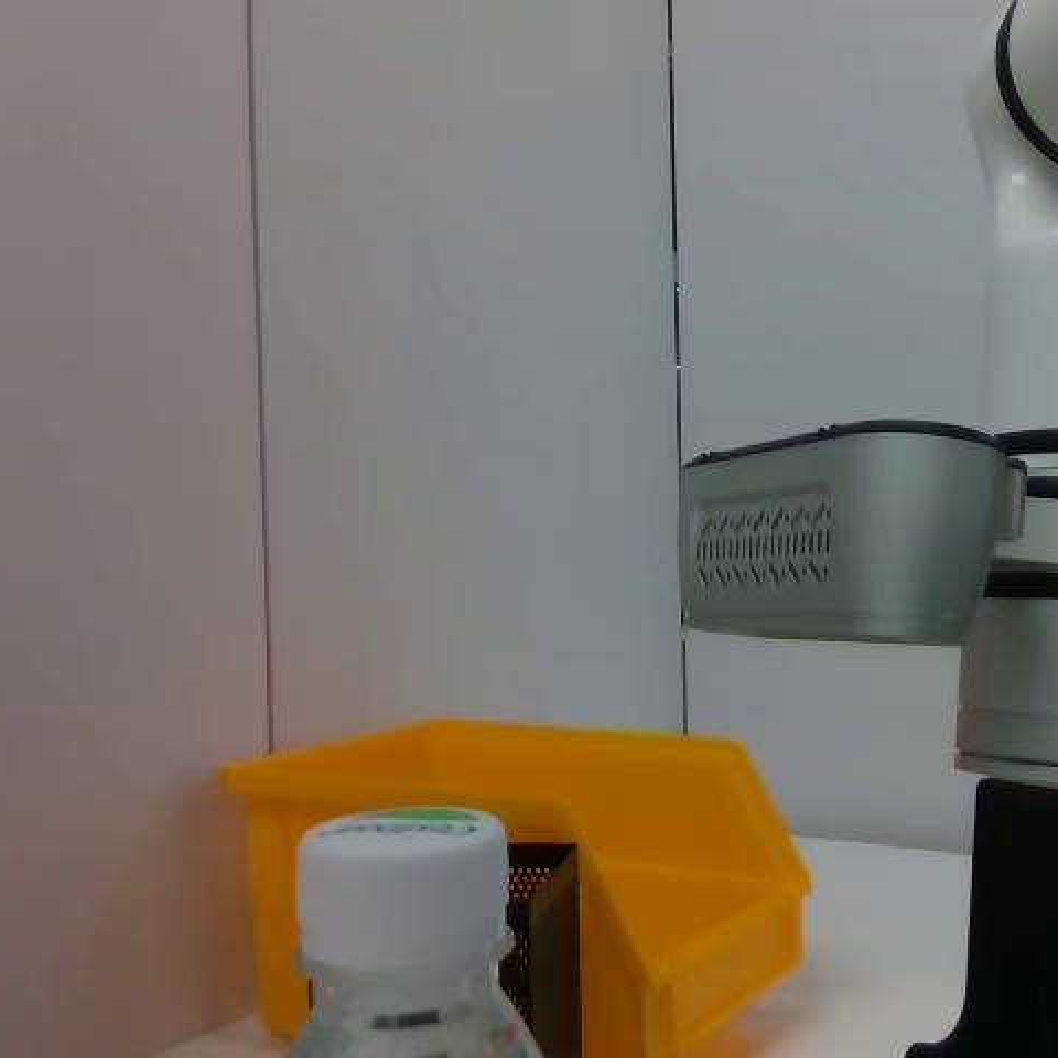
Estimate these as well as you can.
The distance between the lens and the yellow bin is 60.8 centimetres.
From the lens, the bottle cap is about 19.3 centimetres away.
The distance from the bottle cap at pixel <402, 887> to the yellow bin at pixel <697, 882> is 43.2 centimetres.
Width-wise, the bottle cap comes in at 3.1 centimetres.
